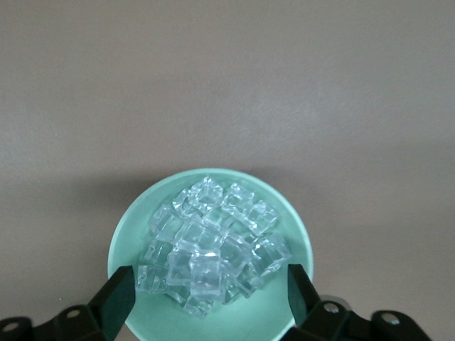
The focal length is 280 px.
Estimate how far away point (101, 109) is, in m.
0.225
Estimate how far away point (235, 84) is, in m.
0.226
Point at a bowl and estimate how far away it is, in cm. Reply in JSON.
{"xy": [261, 317], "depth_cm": 20.0}
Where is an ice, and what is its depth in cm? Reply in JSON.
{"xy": [271, 252], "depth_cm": 20.3}
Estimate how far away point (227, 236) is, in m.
0.205
